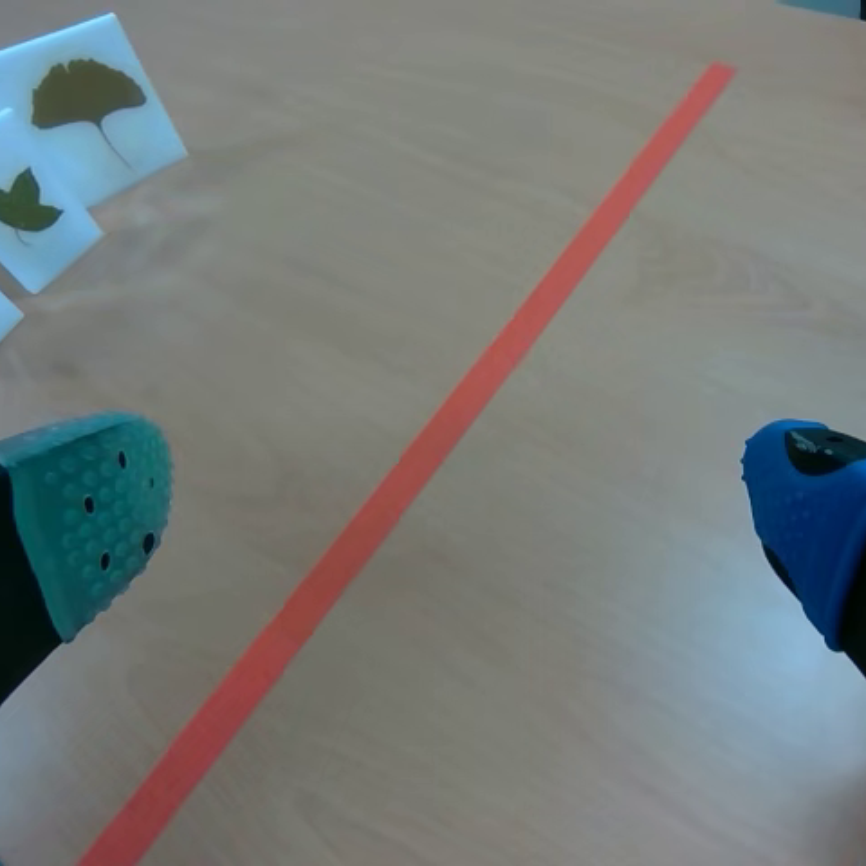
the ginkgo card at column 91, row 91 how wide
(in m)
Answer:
About 0.079 m, judging by the image.
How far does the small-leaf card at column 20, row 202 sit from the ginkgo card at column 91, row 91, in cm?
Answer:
Around 8.6 cm.
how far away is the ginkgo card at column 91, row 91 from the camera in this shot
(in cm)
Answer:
About 44.7 cm.
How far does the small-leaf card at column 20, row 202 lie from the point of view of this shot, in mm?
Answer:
Somewhere near 429 mm.
